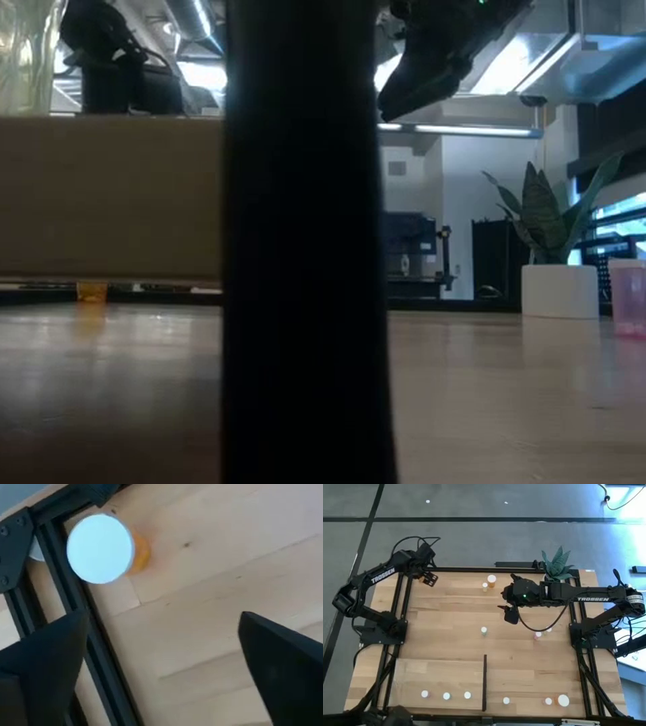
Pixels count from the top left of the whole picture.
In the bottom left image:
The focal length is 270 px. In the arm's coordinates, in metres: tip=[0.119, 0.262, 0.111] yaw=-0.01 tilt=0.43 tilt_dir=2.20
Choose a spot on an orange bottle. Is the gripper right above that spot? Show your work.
Orange bottle: pixel (101, 548)
Spot straight below the gripper: (192, 598)
Gap right in the picture ≈ -0.052 m
Gap up in the picture ≈ 0.036 m
Picture right, in the arm's axes = (cos(yaw), sin(yaw)) = (cos(-0.01), sin(-0.01)) = (1.000, -0.010)
Picture up, in the arm's axes = (-sin(yaw), cos(yaw)) = (0.010, 1.000)
Move = gap right × picture right + gap up × picture up = -0.052 × (1.000, -0.010) + 0.036 × (0.010, 1.000) = (-0.052, 0.037) m
Target = tip + move = (0.119, 0.262) + (-0.052, 0.037) = (0.067, 0.299) m
Distance to move = √((-0.052)² + 0.037²) = 0.064 m
Lined up (within 0.02 m)? 0.064 ≥ 0.02, so no
